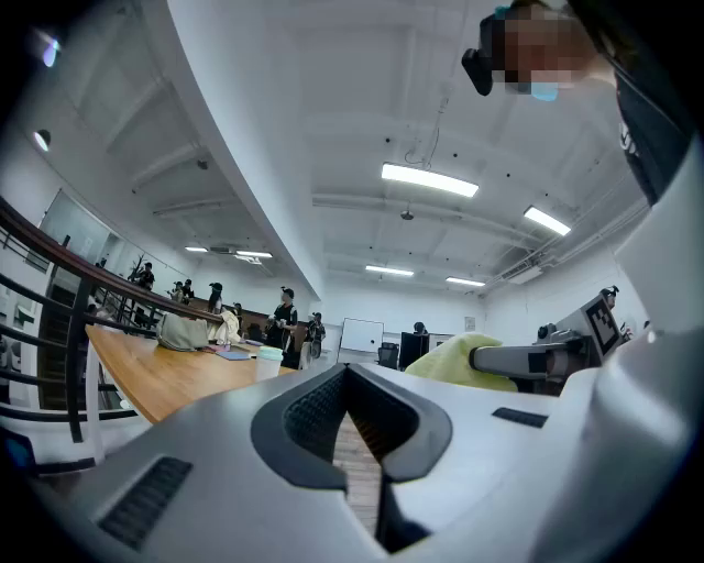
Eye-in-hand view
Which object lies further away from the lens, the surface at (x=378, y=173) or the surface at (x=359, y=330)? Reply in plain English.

From the camera's viewpoint, the farther of the surface at (x=378, y=173) and the surface at (x=359, y=330) is the surface at (x=359, y=330).

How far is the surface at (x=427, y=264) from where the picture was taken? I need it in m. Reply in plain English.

The z-distance from the camera to the surface at (x=427, y=264) is 4.53 meters.

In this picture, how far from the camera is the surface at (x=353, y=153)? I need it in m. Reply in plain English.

The surface at (x=353, y=153) lies at roughly 2.18 meters from the camera.

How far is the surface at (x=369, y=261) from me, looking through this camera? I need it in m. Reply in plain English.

The surface at (x=369, y=261) has a depth from the camera of 4.74 meters.

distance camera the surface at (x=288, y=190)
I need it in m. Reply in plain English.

The surface at (x=288, y=190) appears at a camera distance of 2.06 meters.

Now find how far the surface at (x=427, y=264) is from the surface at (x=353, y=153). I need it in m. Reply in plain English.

As the crow flies, the surface at (x=353, y=153) to the surface at (x=427, y=264) is 3.52 meters.

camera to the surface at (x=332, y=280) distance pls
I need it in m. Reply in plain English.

Measured from the camera, the surface at (x=332, y=280) is 5.40 meters away.

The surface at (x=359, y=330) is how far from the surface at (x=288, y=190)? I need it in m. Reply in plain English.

The distance separating the surface at (x=288, y=190) and the surface at (x=359, y=330) is roughly 4.03 meters.

